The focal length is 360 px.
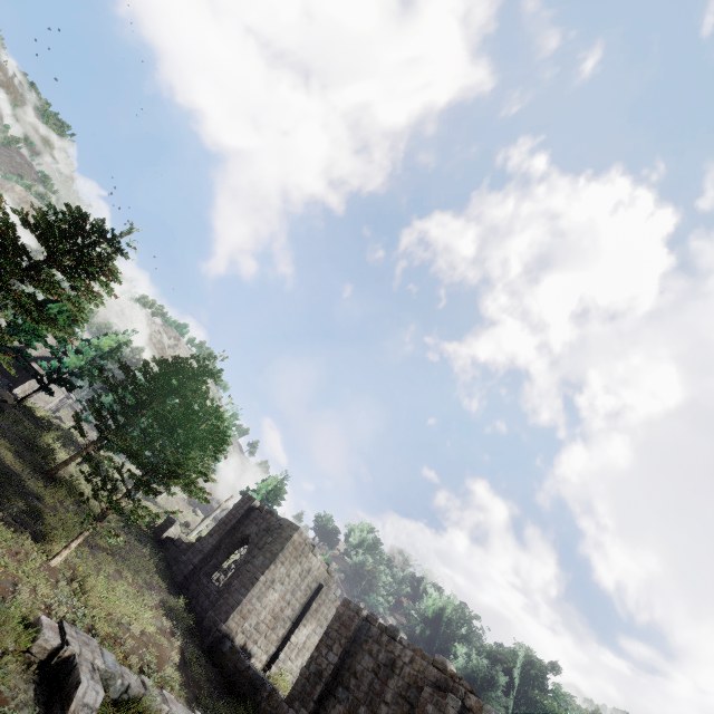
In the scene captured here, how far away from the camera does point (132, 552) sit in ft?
60.8

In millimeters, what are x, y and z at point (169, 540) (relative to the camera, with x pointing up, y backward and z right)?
(-12378, -24078, -12679)

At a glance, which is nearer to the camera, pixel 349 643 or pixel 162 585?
pixel 349 643

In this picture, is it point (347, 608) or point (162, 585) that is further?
point (162, 585)

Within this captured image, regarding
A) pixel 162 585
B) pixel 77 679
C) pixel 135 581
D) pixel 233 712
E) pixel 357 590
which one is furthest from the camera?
pixel 357 590

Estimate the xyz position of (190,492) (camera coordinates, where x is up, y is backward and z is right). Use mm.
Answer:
(-5538, -14586, -6814)

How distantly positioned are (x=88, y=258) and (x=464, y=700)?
2369cm

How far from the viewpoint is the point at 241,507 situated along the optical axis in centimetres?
2391

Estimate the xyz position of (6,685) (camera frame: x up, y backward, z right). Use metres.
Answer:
(-6.66, -7.23, -7.11)

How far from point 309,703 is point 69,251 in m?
20.9

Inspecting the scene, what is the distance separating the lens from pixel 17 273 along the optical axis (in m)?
14.4

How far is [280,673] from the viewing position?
65.9ft

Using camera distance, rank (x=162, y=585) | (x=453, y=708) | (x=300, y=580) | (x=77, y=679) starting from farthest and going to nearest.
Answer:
(x=300, y=580) > (x=162, y=585) > (x=453, y=708) > (x=77, y=679)

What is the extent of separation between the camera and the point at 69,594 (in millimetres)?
11703

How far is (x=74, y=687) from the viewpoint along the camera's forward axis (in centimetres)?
791

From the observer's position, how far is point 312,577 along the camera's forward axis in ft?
73.8

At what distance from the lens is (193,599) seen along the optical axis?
19.8 m

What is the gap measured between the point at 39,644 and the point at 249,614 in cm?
1246

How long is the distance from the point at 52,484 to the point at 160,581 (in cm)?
770

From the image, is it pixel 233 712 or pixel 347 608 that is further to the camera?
pixel 347 608

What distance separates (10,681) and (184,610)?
10.8 metres

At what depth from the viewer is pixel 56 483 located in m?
19.1

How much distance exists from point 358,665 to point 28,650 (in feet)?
38.5
